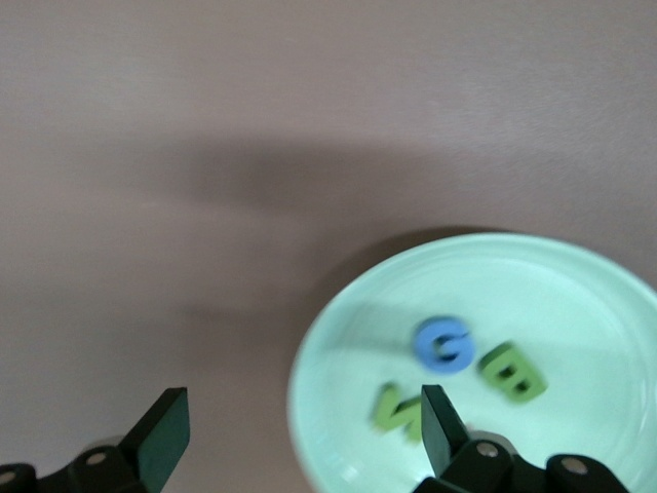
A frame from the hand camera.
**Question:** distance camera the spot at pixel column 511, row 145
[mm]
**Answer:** About 192 mm.

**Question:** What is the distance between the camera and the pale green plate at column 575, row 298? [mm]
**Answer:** About 200 mm.

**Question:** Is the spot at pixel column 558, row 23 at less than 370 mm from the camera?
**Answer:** Yes.

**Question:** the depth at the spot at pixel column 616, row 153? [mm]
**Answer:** About 186 mm.

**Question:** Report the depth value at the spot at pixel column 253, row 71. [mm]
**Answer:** About 203 mm.

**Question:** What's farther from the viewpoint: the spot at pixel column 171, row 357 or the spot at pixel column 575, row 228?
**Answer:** The spot at pixel column 171, row 357.

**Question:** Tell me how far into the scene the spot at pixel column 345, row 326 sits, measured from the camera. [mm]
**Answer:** About 219 mm.

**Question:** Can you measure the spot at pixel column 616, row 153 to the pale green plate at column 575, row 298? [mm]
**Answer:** About 72 mm.

